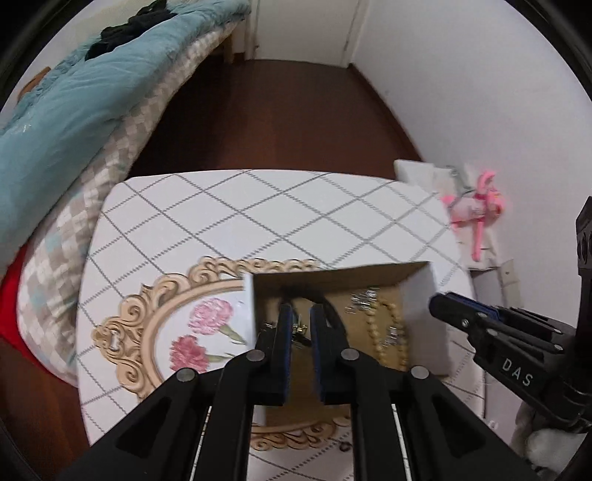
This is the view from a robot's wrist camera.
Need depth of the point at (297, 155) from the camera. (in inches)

about 36.7 inches

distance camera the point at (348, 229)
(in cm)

about 28.1 centimetres

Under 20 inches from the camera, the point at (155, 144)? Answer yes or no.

no

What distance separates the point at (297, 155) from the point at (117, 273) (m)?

about 0.875 metres

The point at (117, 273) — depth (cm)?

about 21.0 centimetres

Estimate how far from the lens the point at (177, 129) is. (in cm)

about 90.9 centimetres

